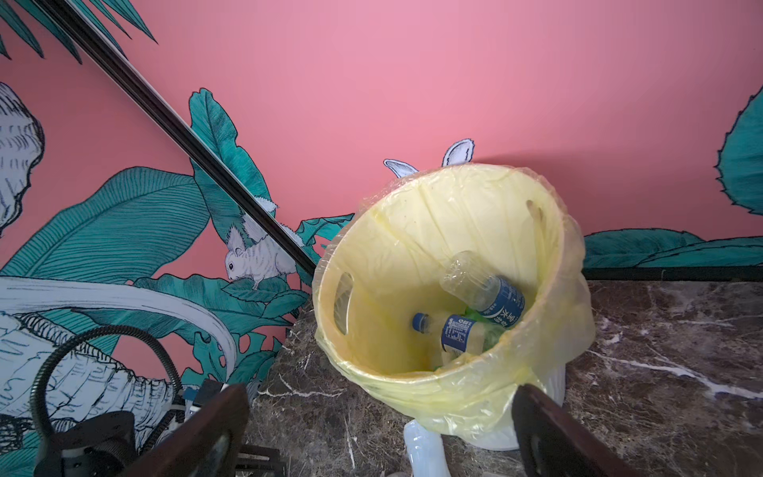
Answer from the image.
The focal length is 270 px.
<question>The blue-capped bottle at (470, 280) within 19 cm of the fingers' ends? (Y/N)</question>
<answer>N.</answer>
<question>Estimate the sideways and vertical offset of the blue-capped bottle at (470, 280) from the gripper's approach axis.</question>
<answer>13.5 cm right, 13.4 cm down.</answer>
